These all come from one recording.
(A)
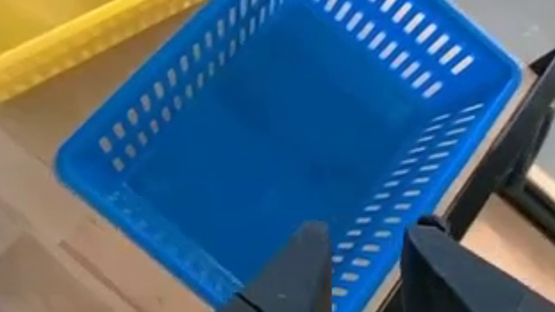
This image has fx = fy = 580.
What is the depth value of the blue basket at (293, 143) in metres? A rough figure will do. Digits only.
0.27
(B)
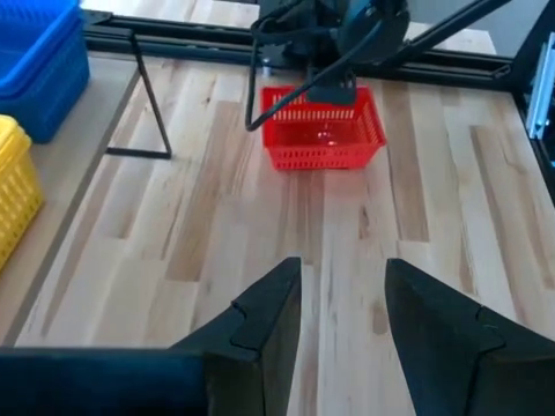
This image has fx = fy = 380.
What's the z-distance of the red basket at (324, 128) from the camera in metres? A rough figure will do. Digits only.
0.54
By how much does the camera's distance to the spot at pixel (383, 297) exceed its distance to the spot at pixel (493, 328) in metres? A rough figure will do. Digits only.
0.35
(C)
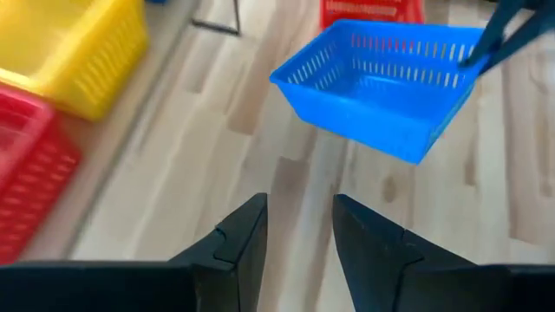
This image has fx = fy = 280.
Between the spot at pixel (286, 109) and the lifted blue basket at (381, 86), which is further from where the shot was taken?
spot at pixel (286, 109)
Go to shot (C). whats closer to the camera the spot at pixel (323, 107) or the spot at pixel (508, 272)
spot at pixel (508, 272)
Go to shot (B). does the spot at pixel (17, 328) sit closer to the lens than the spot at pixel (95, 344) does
yes
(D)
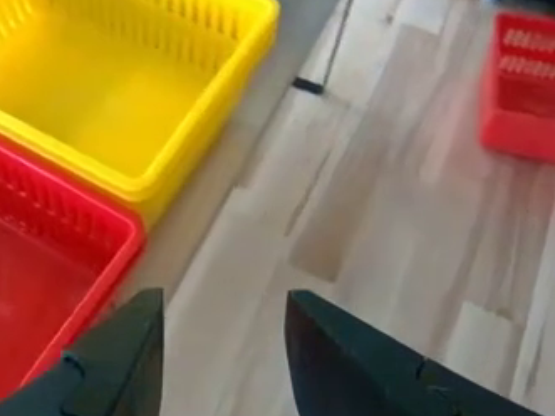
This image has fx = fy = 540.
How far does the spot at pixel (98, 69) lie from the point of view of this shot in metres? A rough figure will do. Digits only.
0.29
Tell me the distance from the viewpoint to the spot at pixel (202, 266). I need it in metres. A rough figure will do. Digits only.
0.41
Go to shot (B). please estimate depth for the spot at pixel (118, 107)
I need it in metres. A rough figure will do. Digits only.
0.36
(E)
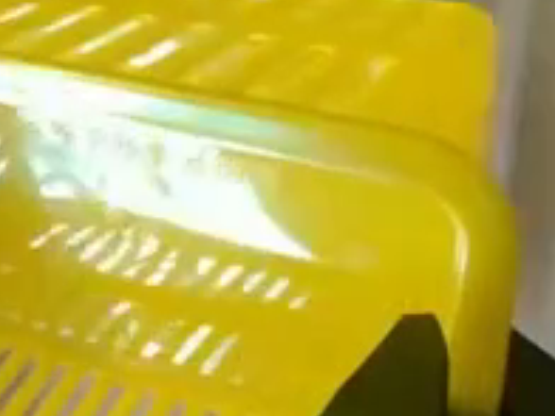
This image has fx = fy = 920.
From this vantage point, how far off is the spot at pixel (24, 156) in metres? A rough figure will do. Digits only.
0.20
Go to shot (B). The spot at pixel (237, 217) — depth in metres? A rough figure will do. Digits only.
0.46
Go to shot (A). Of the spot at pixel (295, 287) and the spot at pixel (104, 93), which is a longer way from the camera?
spot at pixel (104, 93)
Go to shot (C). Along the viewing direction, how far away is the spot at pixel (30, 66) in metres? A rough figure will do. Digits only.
0.23
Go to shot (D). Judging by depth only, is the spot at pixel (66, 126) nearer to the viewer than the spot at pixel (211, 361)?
yes
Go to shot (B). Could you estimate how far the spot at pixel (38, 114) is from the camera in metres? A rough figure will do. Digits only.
0.30
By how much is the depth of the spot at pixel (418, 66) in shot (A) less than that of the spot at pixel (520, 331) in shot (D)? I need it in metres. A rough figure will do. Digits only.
0.14
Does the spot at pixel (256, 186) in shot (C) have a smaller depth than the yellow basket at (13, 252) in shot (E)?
no
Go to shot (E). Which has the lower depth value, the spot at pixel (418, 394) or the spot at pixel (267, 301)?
spot at pixel (418, 394)
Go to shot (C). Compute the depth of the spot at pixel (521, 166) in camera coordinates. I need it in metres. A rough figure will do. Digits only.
0.39
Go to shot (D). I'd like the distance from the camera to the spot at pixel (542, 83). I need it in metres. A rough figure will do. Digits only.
0.53
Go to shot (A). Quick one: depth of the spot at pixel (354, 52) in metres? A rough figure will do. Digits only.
0.28
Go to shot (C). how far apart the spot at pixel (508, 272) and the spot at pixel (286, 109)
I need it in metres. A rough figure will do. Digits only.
0.38
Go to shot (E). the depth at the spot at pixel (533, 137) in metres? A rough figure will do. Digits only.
0.24
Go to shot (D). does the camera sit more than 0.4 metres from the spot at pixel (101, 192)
no
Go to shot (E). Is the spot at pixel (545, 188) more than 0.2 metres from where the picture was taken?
yes
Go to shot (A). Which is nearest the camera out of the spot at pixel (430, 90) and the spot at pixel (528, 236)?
spot at pixel (430, 90)
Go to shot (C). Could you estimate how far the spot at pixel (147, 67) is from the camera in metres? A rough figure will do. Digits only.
0.25
